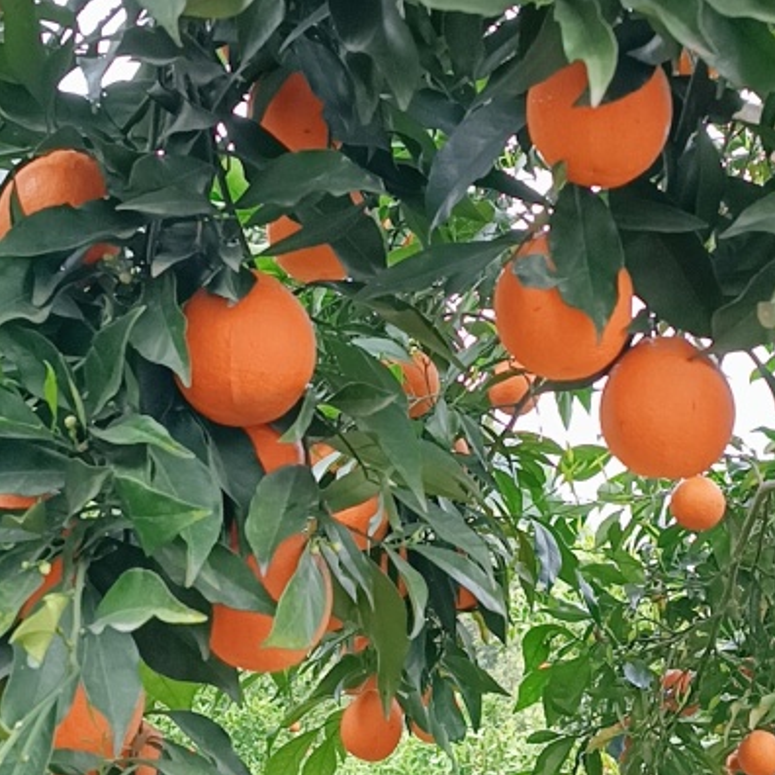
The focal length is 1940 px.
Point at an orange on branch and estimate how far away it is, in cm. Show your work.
Position in the image: (247, 355)
Opposite edges: (212, 421), (284, 286)
Span in the image = √((284 - 212)² + (421 - 286)²) = 153 px
True span ≈ 8.2 cm
Depth = focal length · true span / span in the image = 1940 · 8.2 / 153 = 104.0 cm
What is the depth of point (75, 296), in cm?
105.4
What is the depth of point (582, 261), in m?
0.94
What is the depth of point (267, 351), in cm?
102.5
